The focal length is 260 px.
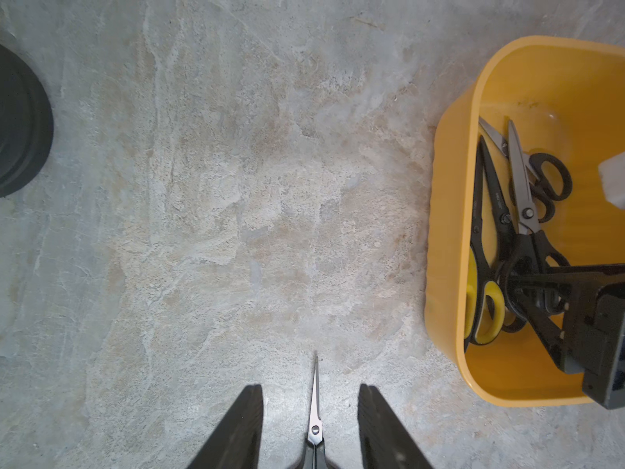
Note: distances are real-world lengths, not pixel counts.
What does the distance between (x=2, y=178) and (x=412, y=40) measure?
1.078 feet

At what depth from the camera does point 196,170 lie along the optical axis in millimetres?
215

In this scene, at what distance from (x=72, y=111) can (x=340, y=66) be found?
8.28 inches

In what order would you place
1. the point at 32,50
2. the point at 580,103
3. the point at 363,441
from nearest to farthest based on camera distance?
the point at 363,441, the point at 32,50, the point at 580,103

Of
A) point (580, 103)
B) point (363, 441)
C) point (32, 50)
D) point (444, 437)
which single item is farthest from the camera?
point (444, 437)

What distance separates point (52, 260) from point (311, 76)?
0.805 ft

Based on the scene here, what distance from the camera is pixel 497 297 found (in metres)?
0.229

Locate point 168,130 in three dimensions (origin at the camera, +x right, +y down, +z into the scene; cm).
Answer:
(-11.3, -7.6, 21.1)

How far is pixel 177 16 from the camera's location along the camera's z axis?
0.209m

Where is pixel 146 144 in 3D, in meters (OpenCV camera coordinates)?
(-0.130, -0.065, 0.209)

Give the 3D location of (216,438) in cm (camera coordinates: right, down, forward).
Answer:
(-2.2, 4.4, 5.9)

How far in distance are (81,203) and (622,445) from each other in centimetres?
57.6

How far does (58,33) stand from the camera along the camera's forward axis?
19.9cm

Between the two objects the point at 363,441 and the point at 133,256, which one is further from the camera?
the point at 133,256

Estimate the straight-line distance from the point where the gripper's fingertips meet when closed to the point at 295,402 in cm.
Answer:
16.4

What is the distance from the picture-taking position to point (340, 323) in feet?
0.767

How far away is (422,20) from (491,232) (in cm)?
18.6

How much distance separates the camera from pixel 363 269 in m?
0.235

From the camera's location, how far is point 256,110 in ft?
0.718

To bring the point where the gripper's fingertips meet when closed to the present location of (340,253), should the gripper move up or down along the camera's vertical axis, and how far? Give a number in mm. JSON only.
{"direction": "up", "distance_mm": 38}

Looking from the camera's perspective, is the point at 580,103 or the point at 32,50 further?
the point at 580,103

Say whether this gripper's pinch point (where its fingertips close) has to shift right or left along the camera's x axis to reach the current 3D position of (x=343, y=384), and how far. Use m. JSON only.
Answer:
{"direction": "right", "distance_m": 0.027}

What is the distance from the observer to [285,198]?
224 millimetres

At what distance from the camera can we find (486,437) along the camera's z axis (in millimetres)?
256

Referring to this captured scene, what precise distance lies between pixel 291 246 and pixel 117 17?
20.9 cm

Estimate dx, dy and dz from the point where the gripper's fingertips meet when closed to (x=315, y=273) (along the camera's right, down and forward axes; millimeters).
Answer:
(2, -21, 136)

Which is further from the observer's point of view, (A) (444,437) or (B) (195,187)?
(A) (444,437)
